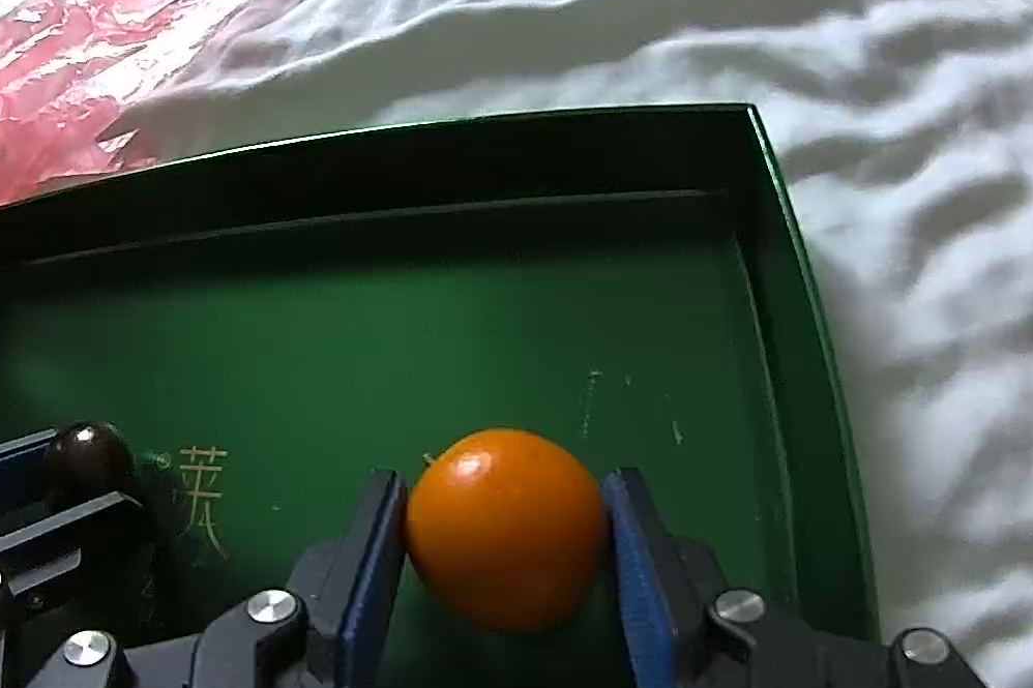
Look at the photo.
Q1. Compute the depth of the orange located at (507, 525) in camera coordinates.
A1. About 101 millimeters

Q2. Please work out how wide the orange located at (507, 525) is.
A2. About 36 millimeters

